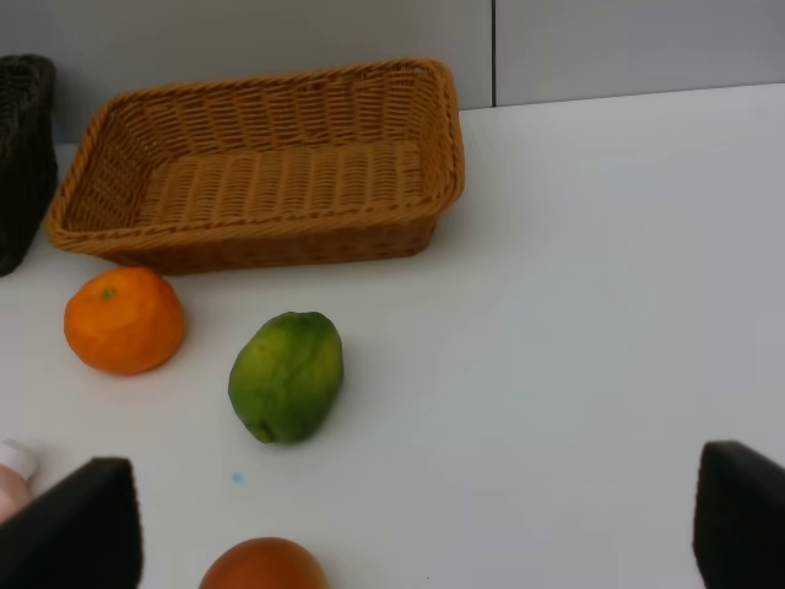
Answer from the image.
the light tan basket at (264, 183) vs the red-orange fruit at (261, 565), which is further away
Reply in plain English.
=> As for the light tan basket at (264, 183) and the red-orange fruit at (261, 565), the farther away is the light tan basket.
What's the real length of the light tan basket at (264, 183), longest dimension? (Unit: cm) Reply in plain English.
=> Physically, the light tan basket at (264, 183) is about 29.7 centimeters in length.
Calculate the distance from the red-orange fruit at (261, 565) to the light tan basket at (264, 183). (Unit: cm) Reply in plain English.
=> Measured in 3D, the distance from the red-orange fruit at (261, 565) to the light tan basket at (264, 183) is 36.5 centimeters.
